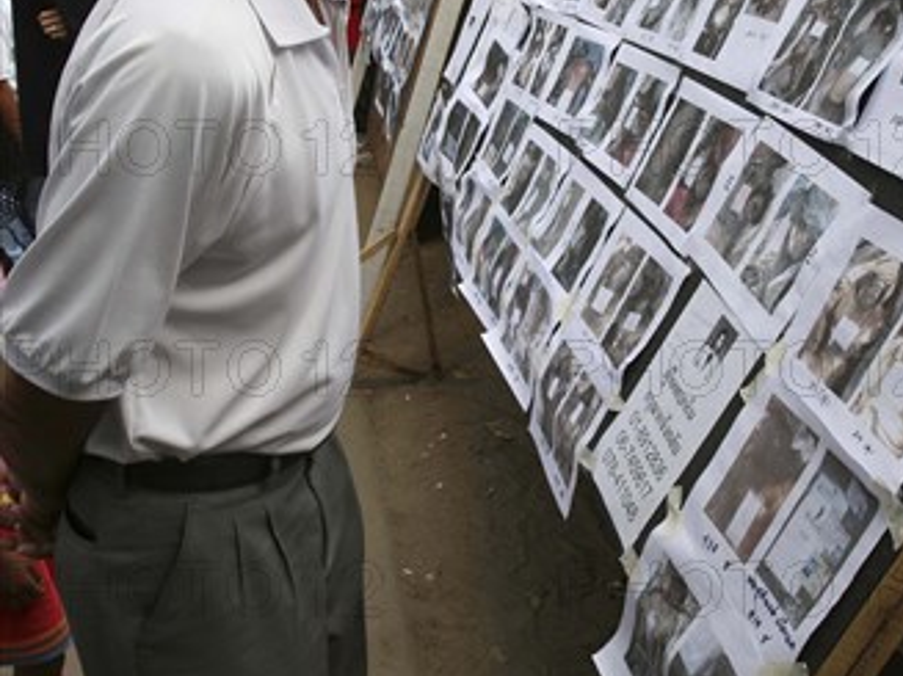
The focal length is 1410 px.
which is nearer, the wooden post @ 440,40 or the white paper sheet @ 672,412 white paper sheet
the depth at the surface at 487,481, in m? 2.55
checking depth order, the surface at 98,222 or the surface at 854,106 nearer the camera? surface at 98,222
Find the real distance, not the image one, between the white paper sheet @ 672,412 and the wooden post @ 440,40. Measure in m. 1.36
